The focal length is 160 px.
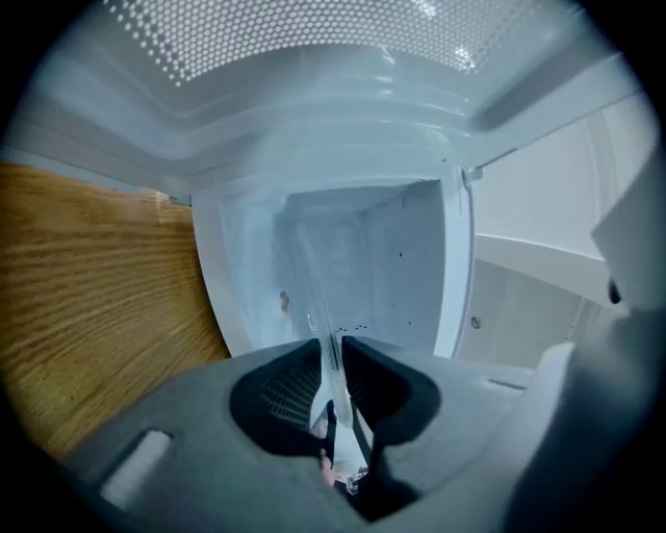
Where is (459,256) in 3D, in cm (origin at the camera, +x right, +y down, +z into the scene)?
(10.9, -0.6, 11.4)

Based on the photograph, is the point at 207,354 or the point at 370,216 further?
the point at 370,216

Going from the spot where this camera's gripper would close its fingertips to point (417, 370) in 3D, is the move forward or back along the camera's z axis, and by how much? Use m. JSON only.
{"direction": "back", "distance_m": 0.054}

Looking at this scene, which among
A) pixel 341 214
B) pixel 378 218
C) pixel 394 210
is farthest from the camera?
pixel 341 214

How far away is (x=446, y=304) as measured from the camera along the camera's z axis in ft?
0.403

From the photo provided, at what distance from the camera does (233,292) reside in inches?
4.27

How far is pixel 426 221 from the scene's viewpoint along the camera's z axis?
0.134 meters

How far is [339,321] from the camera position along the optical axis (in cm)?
38.6

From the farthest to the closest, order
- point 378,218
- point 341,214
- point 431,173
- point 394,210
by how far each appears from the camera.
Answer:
point 341,214, point 378,218, point 394,210, point 431,173

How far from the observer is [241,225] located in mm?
123

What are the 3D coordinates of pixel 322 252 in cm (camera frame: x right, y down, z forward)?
(-2.5, -2.5, 35.3)

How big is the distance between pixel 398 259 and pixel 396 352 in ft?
0.609

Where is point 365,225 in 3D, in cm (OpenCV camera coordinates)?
(7.2, -8.4, 33.7)

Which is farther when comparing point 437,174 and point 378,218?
point 378,218

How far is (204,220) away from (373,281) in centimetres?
33.3

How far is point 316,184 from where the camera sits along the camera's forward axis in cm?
10.6

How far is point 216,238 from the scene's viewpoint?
0.327 ft

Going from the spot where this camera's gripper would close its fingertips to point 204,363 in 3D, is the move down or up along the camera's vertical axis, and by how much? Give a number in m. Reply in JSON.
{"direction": "down", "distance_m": 0.037}

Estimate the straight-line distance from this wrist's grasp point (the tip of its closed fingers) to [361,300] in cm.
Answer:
27.8

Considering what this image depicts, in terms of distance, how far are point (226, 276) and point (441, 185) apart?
183 millimetres

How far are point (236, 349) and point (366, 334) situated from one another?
29.9 centimetres

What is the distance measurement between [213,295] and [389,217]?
23.9 cm

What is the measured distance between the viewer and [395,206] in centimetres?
19.7

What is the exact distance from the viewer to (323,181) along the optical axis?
0.337ft

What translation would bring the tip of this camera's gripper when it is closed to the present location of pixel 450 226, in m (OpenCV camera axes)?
(0.088, -0.084, 0.000)

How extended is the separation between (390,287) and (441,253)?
0.584 feet
